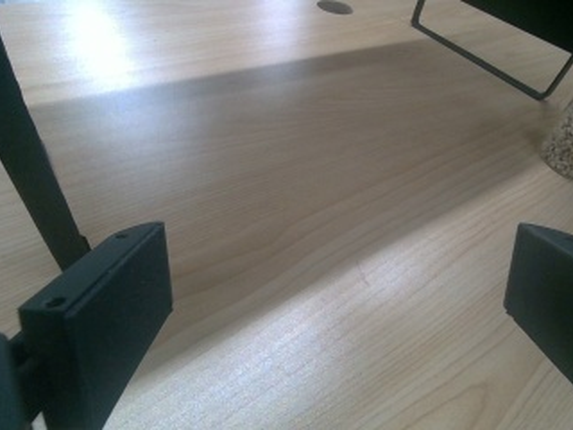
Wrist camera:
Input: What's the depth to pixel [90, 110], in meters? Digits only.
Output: 0.27
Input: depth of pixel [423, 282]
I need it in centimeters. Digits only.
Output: 20
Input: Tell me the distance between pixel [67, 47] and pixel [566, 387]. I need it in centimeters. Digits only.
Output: 40
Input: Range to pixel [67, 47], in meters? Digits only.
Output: 0.33
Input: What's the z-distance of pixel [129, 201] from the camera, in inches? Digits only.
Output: 8
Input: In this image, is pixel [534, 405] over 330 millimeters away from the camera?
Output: No
